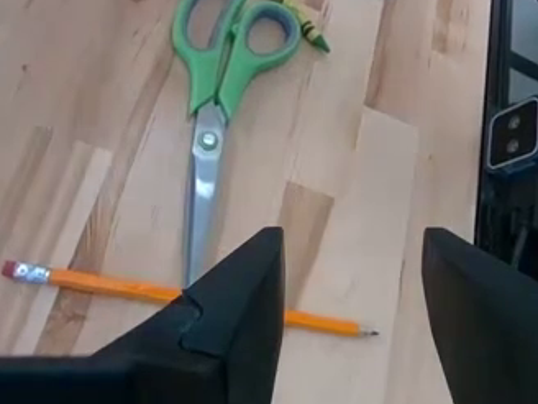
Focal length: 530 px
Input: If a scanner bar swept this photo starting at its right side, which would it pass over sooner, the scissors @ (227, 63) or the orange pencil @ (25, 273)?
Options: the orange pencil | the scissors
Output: the scissors
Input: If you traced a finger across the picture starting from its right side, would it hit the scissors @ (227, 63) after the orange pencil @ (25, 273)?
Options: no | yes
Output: no
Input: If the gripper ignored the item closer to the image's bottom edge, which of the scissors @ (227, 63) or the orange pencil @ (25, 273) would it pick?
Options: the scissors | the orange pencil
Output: the scissors
